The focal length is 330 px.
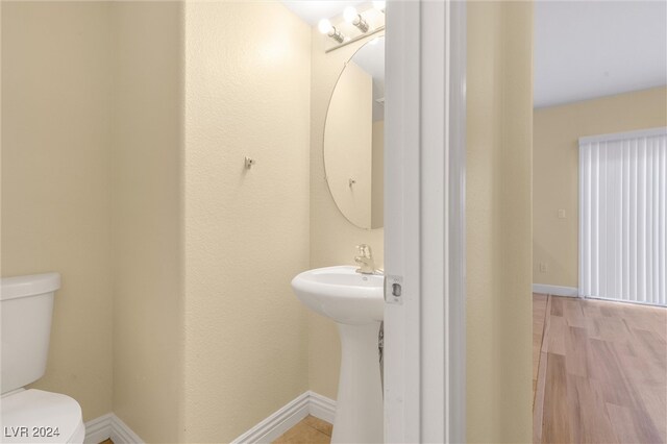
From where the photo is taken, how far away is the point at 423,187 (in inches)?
23.2

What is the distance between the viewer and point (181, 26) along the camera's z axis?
127cm

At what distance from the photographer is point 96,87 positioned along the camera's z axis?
1.61m

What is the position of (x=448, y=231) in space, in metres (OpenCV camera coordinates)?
(0.20, 0.02, 0.58)

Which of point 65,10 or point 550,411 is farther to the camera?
point 550,411

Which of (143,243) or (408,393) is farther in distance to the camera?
(143,243)

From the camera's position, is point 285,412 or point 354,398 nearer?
point 354,398

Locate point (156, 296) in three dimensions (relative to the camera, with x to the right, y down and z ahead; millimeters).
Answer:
(-729, 308, 1383)

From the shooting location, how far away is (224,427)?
1407 mm

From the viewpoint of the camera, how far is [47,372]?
1.45 meters

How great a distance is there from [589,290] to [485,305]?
451 centimetres

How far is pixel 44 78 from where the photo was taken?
145 cm

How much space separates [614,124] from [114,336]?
5.26 m

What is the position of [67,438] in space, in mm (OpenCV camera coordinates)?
(-799, 649, 1005)

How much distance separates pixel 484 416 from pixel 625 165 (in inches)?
179

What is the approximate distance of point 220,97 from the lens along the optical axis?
4.59 ft

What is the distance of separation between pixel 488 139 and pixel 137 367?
1.65 m

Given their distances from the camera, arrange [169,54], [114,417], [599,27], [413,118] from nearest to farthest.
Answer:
[413,118] < [169,54] < [114,417] < [599,27]

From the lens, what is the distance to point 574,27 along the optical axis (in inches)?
96.0

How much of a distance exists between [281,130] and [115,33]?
935 millimetres

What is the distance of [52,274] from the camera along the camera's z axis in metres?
1.42

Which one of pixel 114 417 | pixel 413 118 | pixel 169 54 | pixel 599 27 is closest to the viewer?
pixel 413 118

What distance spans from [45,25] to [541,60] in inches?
139
